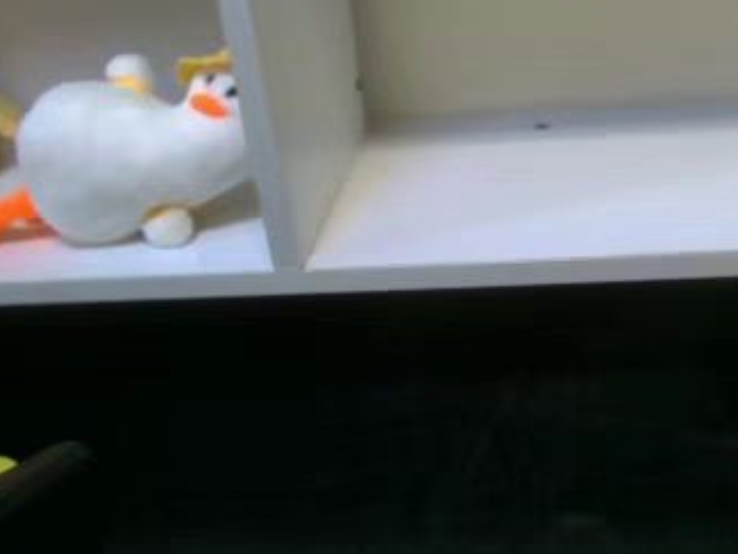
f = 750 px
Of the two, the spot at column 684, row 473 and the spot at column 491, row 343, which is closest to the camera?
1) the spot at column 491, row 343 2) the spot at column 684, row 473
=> 2)
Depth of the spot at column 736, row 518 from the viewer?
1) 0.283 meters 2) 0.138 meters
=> 1)
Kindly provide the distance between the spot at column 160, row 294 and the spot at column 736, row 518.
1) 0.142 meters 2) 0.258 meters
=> 2)
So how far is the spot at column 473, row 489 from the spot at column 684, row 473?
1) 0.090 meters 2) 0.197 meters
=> 1)
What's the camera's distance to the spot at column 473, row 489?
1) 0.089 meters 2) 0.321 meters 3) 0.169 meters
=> 2)
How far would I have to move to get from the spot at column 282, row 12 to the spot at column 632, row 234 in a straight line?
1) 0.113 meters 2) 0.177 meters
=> 2)
